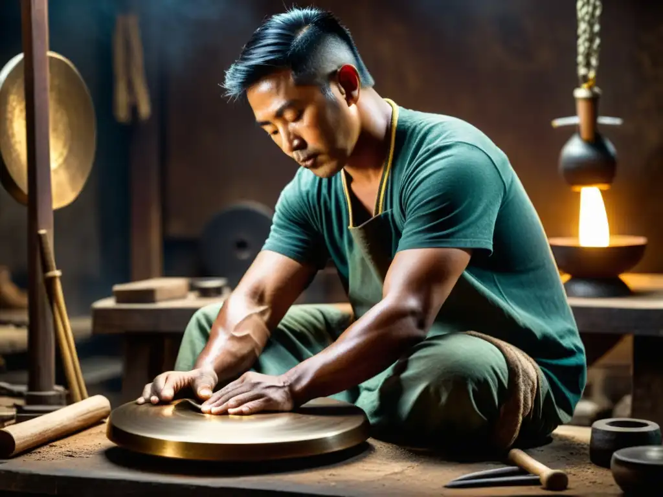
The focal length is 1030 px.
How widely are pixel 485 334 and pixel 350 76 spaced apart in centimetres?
99

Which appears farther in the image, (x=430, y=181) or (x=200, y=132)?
(x=200, y=132)

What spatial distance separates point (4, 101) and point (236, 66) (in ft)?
4.87

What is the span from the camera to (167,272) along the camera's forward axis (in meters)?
7.64

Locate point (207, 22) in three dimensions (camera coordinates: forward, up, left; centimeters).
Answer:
(742, 163, 90)

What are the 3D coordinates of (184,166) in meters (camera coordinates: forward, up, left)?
(7.59, 0.61, 1.09)

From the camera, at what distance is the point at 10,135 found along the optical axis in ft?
14.4

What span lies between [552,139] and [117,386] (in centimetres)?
340

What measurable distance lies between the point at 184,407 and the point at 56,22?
463 cm

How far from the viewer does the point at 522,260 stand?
11.6 ft

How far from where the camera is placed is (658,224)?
6.82 m

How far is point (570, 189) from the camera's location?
6957mm

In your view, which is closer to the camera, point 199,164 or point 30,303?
point 30,303

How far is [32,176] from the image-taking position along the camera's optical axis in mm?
4168

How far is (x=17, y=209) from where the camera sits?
7117 millimetres

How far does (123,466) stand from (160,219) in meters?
4.57

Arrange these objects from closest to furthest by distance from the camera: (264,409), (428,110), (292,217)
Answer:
(264,409) → (292,217) → (428,110)

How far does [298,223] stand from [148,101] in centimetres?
379

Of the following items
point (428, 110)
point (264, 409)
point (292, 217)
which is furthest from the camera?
point (428, 110)

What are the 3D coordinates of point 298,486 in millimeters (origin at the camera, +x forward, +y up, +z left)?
(2934, -680, 93)

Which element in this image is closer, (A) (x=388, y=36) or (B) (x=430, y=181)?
(B) (x=430, y=181)

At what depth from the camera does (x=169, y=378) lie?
347 cm

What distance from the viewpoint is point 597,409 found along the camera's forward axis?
5.99 m
